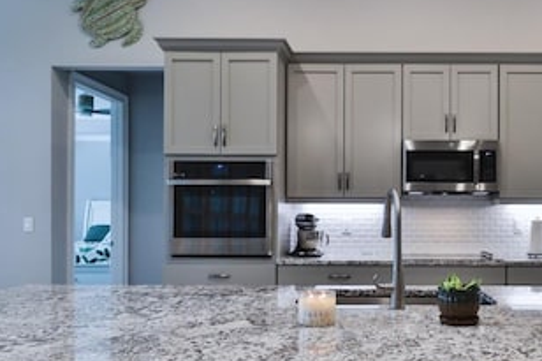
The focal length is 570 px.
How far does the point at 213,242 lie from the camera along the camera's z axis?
3.89 m

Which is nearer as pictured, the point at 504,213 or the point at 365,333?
the point at 365,333

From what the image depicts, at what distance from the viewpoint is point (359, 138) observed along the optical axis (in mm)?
4072

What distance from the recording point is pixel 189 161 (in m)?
3.98

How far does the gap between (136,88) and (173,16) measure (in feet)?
5.14

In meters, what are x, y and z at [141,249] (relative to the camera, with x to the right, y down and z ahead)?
(-1.19, 0.67, 5.80)

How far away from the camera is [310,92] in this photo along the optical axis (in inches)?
164

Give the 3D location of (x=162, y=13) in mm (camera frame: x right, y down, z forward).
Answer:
(-757, -1231, 4588)

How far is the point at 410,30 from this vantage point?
425 centimetres

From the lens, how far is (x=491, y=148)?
3805mm

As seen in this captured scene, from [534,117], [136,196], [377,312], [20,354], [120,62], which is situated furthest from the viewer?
[136,196]

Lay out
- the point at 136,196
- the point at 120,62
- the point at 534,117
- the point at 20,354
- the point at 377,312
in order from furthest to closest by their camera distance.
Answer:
the point at 136,196, the point at 120,62, the point at 534,117, the point at 377,312, the point at 20,354

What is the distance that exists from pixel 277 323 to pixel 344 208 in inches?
112

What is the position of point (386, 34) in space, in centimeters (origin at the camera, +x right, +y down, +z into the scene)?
(88, -110, 429)

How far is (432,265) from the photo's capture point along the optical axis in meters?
3.64

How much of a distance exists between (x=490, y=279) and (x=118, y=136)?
3.86 meters

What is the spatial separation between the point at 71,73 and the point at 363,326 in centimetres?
404

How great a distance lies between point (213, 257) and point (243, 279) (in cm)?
24

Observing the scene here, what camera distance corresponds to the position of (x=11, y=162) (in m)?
4.73

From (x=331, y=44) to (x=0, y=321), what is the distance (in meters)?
3.25

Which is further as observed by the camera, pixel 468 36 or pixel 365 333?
pixel 468 36

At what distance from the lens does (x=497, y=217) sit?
4.08 metres

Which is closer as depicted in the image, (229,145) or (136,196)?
(229,145)
